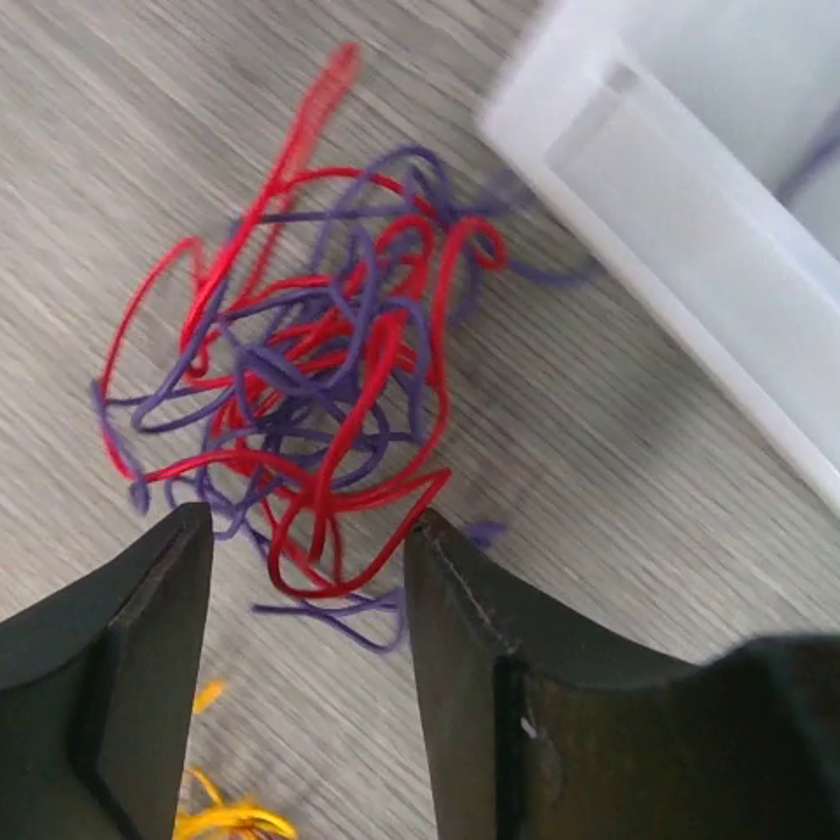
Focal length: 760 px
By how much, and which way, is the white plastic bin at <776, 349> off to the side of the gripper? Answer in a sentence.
The left-right offset of the white plastic bin at <776, 349> with respect to the end effector is 0.075 m right.
